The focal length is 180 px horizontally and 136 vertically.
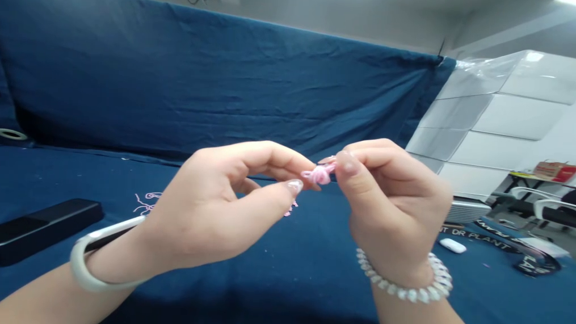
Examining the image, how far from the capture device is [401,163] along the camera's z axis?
4.22 inches

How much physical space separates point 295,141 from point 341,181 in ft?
1.991

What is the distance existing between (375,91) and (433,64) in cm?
18.8

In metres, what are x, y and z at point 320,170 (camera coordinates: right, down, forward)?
(0.019, 0.007, 0.111)

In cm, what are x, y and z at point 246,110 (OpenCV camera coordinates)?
(-15.0, -24.1, 62.9)

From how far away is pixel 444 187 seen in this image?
0.342 ft

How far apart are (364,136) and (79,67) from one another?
104.5 centimetres

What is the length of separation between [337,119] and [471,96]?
373mm

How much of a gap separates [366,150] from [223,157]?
0.275ft

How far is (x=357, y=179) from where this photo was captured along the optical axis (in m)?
0.106

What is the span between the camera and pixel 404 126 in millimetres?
734

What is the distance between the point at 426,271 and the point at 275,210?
0.420 feet

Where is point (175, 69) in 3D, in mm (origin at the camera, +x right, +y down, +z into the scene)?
(-358, -389, 549)

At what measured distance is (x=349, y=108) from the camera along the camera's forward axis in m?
0.675

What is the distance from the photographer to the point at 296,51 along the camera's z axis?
0.567m

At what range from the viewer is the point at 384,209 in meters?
0.101

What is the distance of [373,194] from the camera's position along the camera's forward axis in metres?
0.103

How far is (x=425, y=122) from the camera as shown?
697 millimetres
